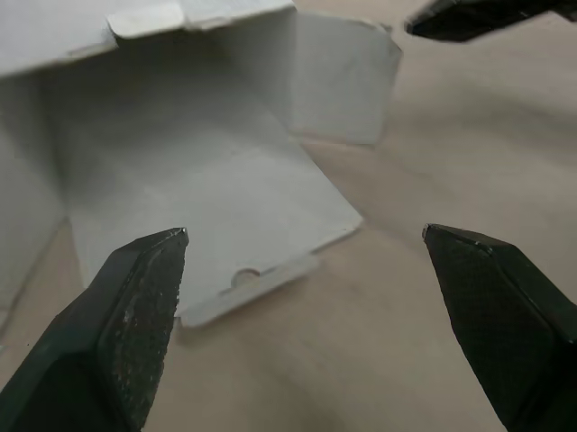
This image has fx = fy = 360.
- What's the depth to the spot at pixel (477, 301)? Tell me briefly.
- 7.6 centimetres or so.
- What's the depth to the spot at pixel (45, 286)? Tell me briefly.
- 17.0 centimetres or so.
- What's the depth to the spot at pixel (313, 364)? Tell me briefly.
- 14.7 centimetres or so.
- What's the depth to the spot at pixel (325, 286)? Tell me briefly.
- 17.2 centimetres or so.
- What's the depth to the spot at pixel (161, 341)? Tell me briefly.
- 7.7 centimetres or so.
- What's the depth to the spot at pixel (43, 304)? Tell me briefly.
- 16.5 centimetres or so.
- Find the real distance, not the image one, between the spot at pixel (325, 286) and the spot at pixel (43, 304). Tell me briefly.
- 13.3 centimetres or so.
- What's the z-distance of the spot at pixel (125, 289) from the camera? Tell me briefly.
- The spot at pixel (125, 289) sits about 6.3 centimetres away.
